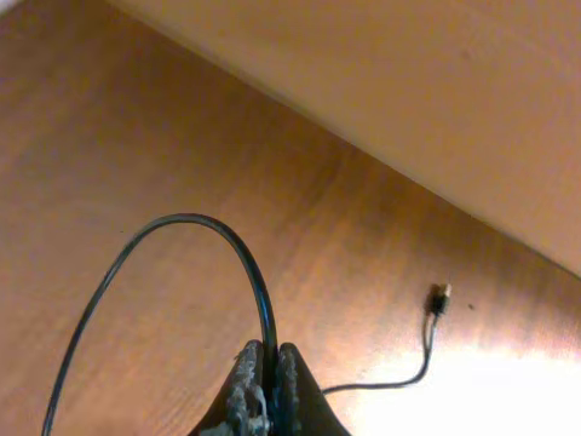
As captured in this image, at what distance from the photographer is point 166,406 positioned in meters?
0.313

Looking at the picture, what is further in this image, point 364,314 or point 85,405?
point 364,314

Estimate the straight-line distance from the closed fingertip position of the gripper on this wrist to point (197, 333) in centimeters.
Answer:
26.4

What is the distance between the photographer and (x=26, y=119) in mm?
386

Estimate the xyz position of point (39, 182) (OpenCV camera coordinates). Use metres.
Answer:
(-0.240, -0.034, 0.364)

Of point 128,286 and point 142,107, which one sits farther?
point 142,107

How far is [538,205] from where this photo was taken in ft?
1.283

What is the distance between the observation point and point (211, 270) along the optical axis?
36.1 centimetres

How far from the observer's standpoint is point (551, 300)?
0.415m

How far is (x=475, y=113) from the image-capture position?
350 millimetres

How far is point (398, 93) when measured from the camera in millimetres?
374

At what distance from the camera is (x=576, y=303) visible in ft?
1.377

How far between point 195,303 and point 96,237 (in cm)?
11.0

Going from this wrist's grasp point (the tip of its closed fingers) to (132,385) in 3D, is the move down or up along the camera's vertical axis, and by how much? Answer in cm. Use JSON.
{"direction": "down", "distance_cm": 10.2}

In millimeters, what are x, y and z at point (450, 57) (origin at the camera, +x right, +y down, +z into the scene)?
(131, -131, 324)

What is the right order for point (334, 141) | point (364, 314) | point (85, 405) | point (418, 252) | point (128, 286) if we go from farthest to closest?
point (334, 141) > point (418, 252) > point (364, 314) > point (128, 286) > point (85, 405)

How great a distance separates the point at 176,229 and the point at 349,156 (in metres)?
0.202

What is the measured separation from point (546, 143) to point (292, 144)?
234 millimetres

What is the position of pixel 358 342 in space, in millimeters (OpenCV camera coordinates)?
(62, 113, 361)

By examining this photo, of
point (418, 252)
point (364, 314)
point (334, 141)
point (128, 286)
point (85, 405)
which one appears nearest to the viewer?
point (85, 405)

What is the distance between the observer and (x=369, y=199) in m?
0.421

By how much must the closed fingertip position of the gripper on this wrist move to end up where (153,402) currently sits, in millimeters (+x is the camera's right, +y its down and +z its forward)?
(-107, 115, 218)

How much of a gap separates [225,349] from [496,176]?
11.96 inches

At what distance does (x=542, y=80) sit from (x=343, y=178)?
192 millimetres

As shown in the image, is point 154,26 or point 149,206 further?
point 154,26

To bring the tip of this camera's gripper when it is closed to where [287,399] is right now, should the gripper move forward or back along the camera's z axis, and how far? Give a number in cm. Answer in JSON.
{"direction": "back", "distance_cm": 2.9}

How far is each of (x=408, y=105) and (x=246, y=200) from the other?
18.1cm
